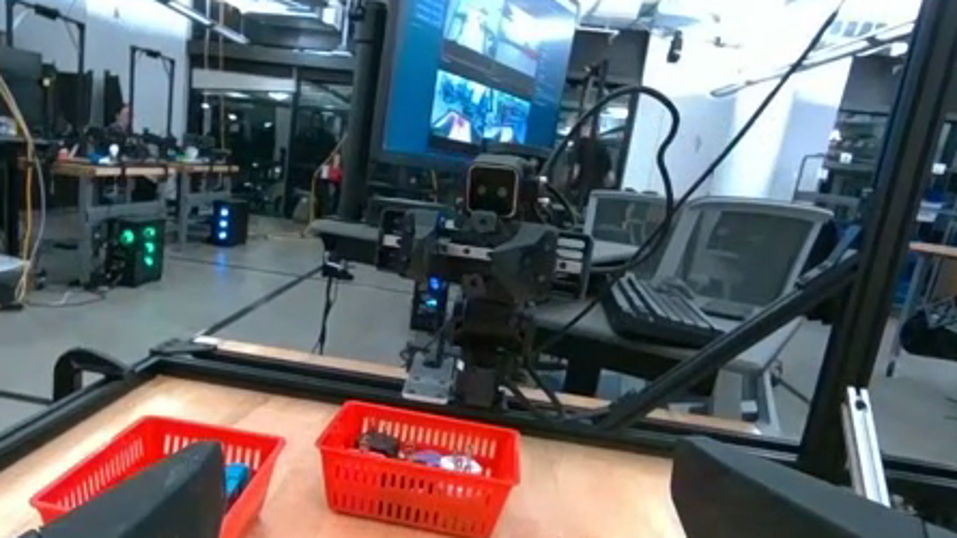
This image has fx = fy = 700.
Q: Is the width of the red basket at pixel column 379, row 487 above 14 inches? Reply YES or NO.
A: NO
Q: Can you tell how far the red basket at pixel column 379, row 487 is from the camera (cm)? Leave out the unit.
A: 52.3
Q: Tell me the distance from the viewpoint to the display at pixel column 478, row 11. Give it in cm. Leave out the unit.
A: 121.9
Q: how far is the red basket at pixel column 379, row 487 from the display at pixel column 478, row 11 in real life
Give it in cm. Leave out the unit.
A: 99.2
